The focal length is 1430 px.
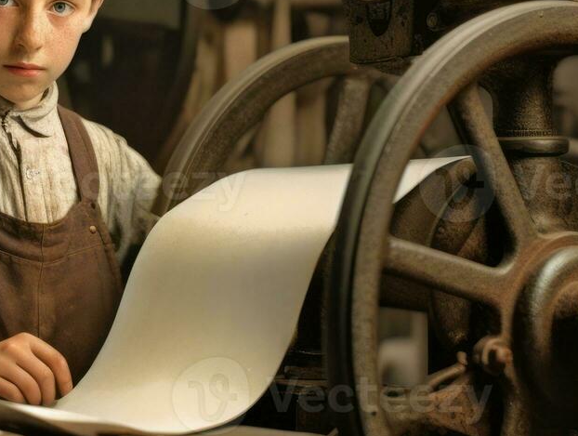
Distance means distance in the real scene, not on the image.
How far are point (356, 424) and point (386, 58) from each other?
1.79 feet

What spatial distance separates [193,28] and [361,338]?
162 centimetres

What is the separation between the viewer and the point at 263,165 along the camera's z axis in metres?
2.91

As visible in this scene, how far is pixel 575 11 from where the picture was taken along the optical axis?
150cm

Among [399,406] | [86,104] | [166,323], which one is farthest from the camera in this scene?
[86,104]

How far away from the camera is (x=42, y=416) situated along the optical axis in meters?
1.41

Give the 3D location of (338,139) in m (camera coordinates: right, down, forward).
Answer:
(0.07, -0.11, 2.04)

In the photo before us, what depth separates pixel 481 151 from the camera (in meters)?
1.50

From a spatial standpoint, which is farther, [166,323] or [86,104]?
[86,104]

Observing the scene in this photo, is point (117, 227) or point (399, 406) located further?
point (117, 227)

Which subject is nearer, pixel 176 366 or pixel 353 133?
pixel 176 366

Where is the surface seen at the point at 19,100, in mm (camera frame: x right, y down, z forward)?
(-346, -151, 1820)

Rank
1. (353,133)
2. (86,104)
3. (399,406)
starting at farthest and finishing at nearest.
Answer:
(86,104)
(353,133)
(399,406)

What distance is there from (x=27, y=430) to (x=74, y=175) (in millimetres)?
479

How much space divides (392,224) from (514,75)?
24 cm

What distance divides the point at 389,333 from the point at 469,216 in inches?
69.3

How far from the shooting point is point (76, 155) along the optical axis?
188 centimetres

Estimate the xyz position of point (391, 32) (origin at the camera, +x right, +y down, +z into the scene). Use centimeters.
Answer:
(12, -22, 169)

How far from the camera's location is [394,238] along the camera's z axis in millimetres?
1399

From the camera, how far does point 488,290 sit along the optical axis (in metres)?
1.48

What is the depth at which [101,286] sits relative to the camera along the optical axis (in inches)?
72.9

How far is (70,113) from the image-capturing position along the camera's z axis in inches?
76.6

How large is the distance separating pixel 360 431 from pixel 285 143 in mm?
1614
